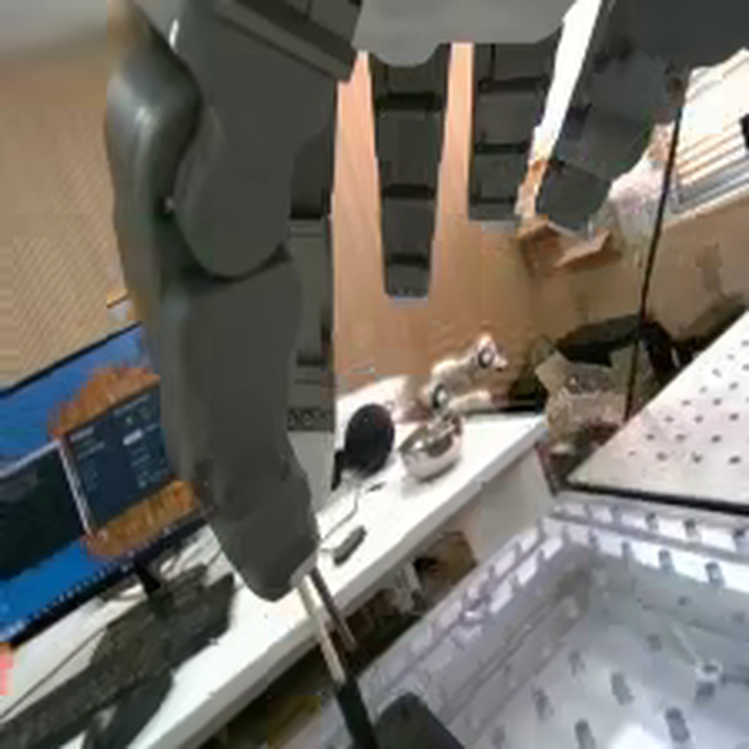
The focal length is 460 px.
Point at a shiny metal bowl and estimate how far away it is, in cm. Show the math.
Pixel: (436, 446)
Edge pixels: (405, 465), (459, 433)
Apparent size = sqrt((459 - 405)^2 + (465 - 433)^2) = 63 px
True size: about 9.8 cm
Distance from the camera = focal length * true size / apparent size = 460 * 9.8 / 63 = 71.6 cm
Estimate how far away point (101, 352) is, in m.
0.863
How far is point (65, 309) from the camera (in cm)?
228.5
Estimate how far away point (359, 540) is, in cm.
67.4
